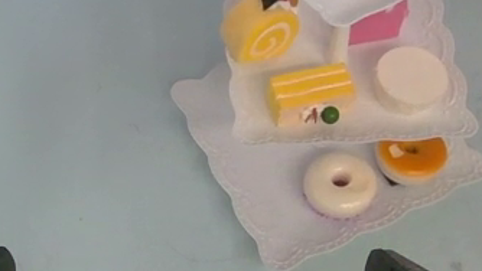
The white doughnut seen at (339, 176) has a depth from the camera of 23.4 in.
The orange round seen at (420, 162) has a depth from the camera of 23.3 in.
The yellow roll seen at (259, 32) has a depth from the camera of 19.7 in.
